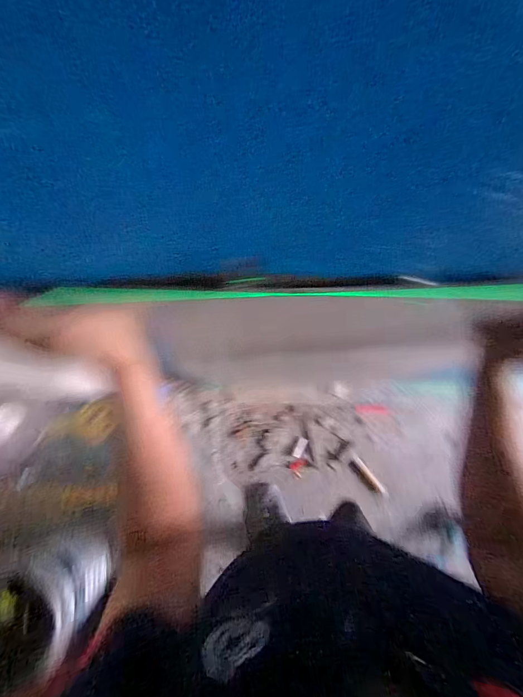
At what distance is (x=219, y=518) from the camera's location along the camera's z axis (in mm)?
1215

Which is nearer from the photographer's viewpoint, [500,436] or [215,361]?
[500,436]

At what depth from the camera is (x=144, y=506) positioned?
331mm

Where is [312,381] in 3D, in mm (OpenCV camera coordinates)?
(203, 132, 1295)

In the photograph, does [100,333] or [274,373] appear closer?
[100,333]

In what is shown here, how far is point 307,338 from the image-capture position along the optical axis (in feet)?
4.233

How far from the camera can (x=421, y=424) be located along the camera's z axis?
120.1 centimetres

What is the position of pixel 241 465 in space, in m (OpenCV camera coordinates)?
(-0.080, 0.460, 1.286)

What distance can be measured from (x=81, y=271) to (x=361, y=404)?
1.067 metres

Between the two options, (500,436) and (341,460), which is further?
(341,460)

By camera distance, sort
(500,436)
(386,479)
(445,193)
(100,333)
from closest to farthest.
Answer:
(100,333) → (500,436) → (445,193) → (386,479)

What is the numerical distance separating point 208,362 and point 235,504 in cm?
55.2

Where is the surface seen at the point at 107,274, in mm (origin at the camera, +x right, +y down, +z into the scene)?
(-305, -147, 646)

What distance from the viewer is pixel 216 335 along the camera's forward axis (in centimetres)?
127.9

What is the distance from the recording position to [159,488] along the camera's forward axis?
34.5 cm

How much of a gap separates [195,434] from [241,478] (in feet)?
0.822

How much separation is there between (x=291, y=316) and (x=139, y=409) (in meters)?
0.986

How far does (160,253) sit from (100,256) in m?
0.114

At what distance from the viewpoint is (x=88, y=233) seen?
23.42 inches

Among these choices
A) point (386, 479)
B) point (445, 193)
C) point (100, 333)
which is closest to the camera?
point (100, 333)

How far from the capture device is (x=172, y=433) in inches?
14.32

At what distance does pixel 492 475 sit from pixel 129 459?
1.329ft

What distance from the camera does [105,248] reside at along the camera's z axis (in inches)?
24.47
